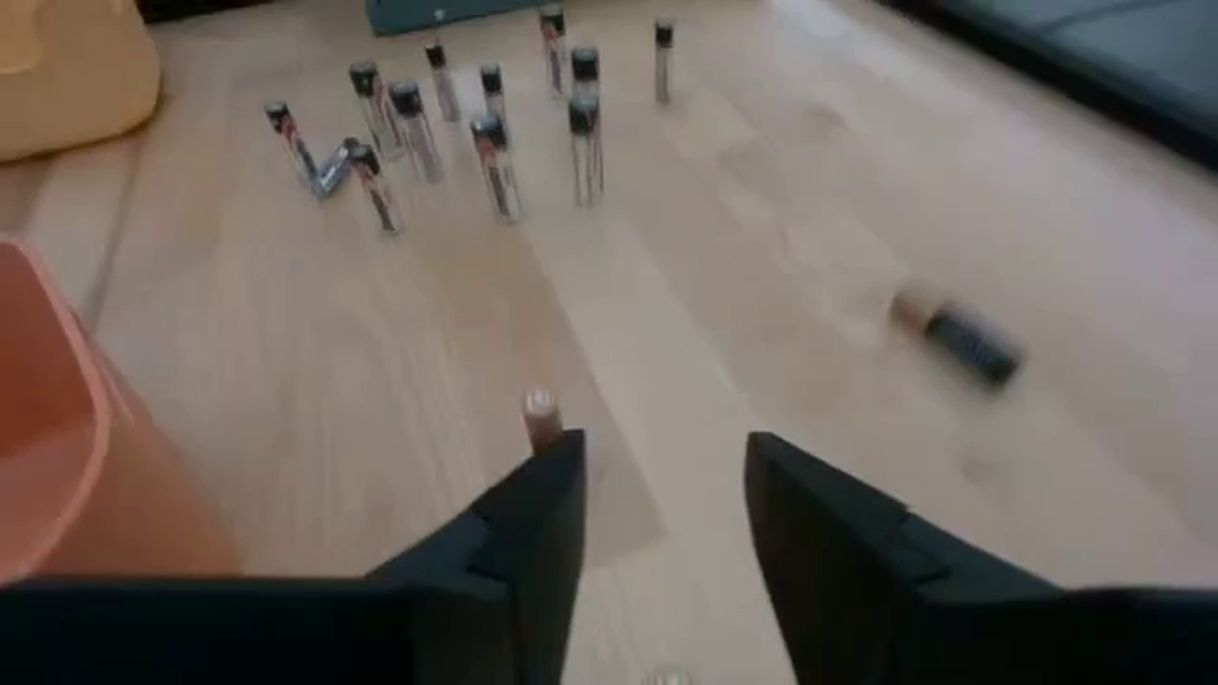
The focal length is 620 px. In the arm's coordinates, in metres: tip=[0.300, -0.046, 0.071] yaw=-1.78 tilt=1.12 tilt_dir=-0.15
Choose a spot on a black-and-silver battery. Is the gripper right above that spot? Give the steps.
Black-and-silver battery: pixel (404, 92)
Where the gripper would land: (687, 621)
Error right in the picture ≈ -0.112 m
Error up in the picture ≈ 0.223 m
Picture right, in the arm's axes = (cos(yaw), sin(yaw)) = (cos(-1.78), sin(-1.78)) = (-0.208, -0.978)
Picture up, in the arm's axes = (-sin(yaw), cos(yaw)) = (0.978, -0.208)
Move = error right × picture right + error up × picture up = -0.112 × (-0.208, -0.978) + 0.223 × (0.978, -0.208) = (0.241, 0.063) m
New position = tip + move = (0.300, -0.046) + (0.241, 0.063) = (0.541, 0.017) m
Distance to move = √(0.241² + 0.063²) = 0.249 m
Lined up (within 0.02 m)? 0.249 ≥ 0.02, so no
